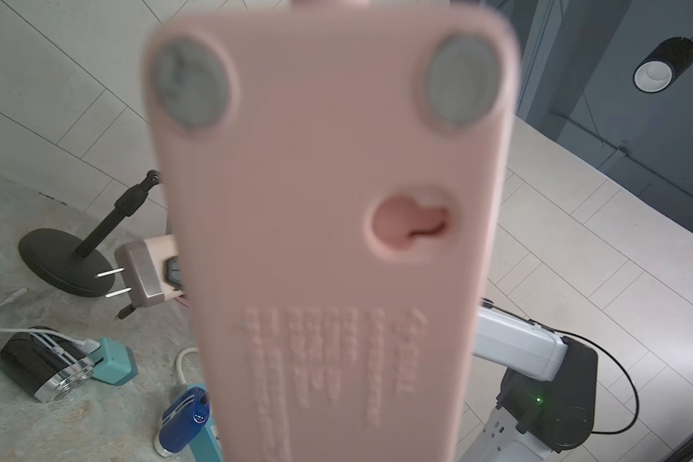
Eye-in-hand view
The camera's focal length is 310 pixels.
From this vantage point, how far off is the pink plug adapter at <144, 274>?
Roughly 218 mm from the viewpoint.
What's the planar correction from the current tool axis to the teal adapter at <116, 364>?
Move the gripper 259 mm to the left and 159 mm down.
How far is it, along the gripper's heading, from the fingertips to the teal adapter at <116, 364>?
207 mm from the fingertips.
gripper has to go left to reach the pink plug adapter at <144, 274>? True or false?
true
